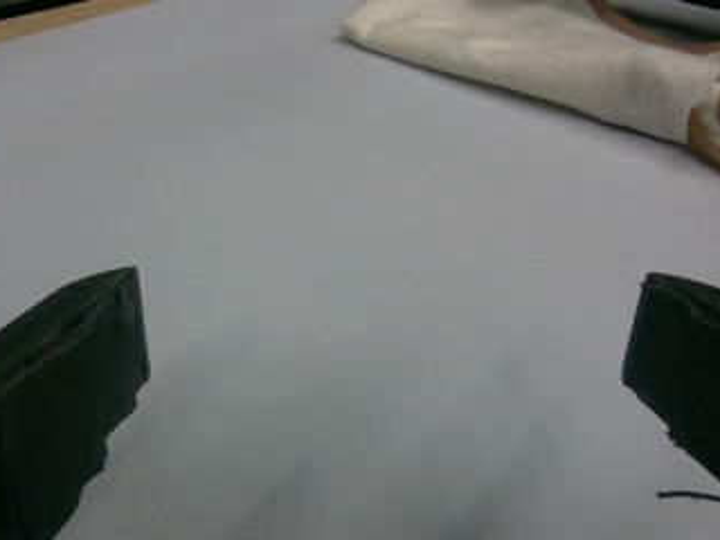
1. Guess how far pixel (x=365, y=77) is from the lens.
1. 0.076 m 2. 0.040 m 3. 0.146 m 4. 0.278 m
4
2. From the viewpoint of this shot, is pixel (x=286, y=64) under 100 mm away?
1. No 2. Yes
1
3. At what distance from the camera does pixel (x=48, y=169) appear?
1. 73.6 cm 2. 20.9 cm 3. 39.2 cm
2
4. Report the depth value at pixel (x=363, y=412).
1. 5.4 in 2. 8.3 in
1
